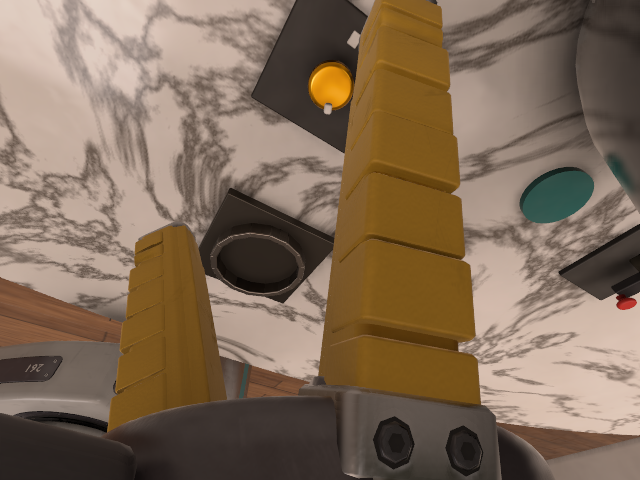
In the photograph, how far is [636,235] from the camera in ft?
1.248

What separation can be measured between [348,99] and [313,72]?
3.3 centimetres

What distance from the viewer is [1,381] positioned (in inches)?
15.79

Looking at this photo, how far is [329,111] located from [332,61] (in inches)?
1.36

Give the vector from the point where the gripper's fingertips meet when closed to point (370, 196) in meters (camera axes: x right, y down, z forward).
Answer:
(0.008, 0.008, -0.090)

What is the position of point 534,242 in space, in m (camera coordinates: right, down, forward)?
(0.264, 0.003, 0.400)

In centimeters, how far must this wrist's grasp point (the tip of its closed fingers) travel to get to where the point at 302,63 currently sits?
17.6

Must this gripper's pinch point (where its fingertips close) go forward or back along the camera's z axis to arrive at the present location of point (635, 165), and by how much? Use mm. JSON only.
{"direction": "forward", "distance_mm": 42}

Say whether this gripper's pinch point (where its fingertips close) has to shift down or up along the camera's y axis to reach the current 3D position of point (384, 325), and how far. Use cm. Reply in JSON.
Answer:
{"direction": "down", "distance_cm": 2.6}

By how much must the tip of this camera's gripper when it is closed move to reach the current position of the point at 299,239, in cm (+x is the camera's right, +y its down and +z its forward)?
(-2.4, 1.4, 24.4)

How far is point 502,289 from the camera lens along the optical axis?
462 mm

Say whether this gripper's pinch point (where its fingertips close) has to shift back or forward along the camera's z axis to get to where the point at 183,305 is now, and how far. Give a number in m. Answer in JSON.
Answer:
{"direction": "back", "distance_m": 0.035}

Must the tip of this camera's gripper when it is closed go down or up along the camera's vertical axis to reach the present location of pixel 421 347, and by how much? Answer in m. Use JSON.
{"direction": "down", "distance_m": 0.028}

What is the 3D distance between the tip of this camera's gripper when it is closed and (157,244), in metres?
0.069

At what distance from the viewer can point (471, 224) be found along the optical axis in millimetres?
382

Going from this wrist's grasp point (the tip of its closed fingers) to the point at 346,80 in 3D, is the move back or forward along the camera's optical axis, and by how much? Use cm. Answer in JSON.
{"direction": "forward", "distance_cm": 10.5}

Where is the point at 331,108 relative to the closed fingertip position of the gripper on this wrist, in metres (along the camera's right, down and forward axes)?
(0.009, -0.088, 0.114)

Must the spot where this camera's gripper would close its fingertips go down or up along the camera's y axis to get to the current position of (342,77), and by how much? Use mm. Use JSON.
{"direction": "up", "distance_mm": 107}

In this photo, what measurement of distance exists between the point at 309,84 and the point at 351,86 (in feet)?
0.105

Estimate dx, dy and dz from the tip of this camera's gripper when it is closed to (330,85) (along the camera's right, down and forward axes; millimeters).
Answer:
(8, -103, 107)
